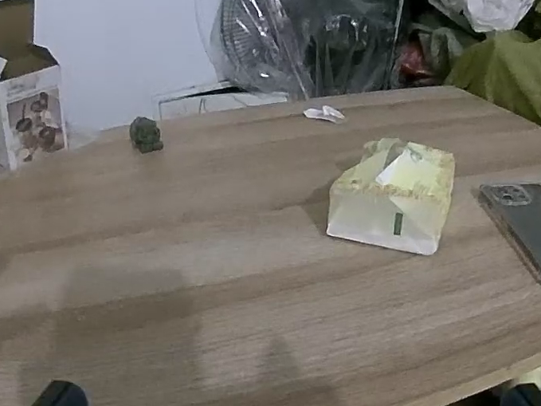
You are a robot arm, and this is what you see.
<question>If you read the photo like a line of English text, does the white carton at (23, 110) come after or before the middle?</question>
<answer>Before.</answer>
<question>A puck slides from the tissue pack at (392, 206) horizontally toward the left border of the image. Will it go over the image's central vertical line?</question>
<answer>Yes.</answer>
